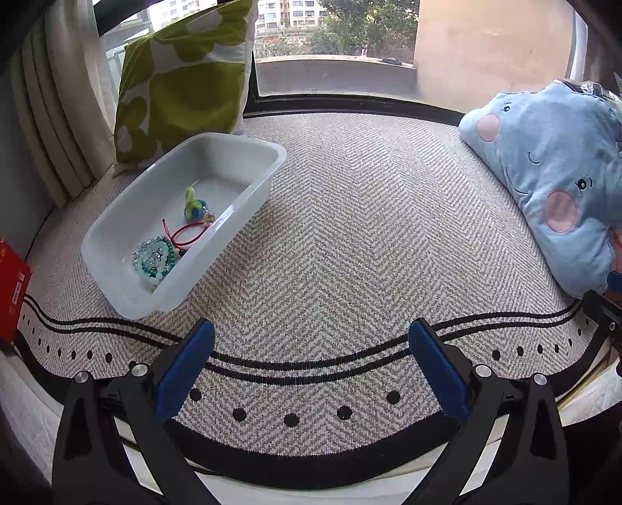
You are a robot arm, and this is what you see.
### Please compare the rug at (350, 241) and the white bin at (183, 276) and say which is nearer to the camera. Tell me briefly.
the white bin

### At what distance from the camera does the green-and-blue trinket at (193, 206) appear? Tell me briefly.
Somewhere near 12.1 inches.

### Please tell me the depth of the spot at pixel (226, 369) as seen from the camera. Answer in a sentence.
The spot at pixel (226, 369) sits about 8.2 inches away.

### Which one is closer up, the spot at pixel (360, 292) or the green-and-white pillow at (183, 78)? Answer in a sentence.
The spot at pixel (360, 292) is the nearer one.

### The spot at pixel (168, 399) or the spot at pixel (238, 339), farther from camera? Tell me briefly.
The spot at pixel (238, 339), by depth.

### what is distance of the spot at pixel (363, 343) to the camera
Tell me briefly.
Looks like 8.8 inches.

